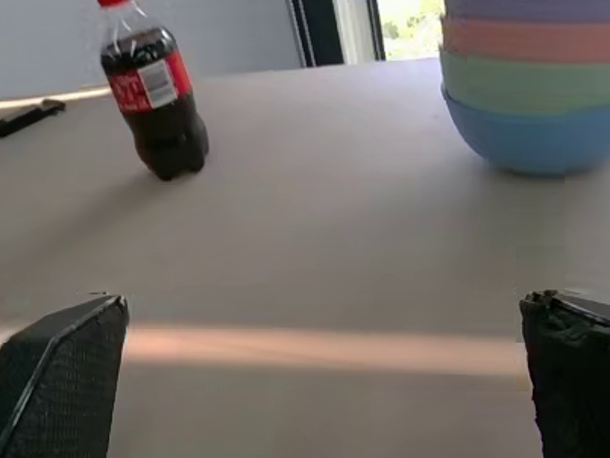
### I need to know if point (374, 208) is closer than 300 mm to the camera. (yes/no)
No

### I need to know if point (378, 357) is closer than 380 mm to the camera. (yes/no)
Yes

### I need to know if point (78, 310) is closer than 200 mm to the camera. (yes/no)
Yes

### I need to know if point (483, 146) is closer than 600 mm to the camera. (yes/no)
Yes

